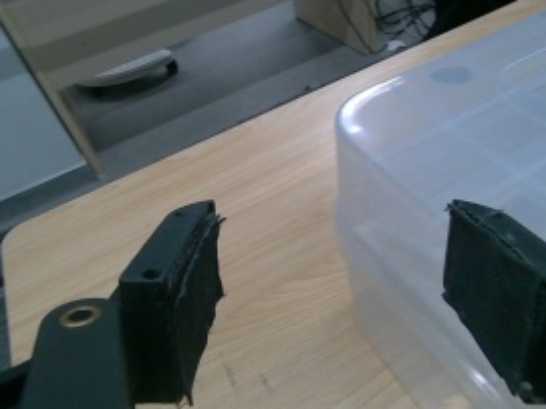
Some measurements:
Range to the surface at (x=97, y=3)? No need to be exact. Write numbers in words.

one hundred twenty-four centimetres

Tell me the distance between the camera and the surface at (x=164, y=69). No need to be exact. Write numbers in words.

one hundred ninety-four centimetres

Would you say the surface at (x=260, y=319) sits under 74 centimetres away from the camera?

yes

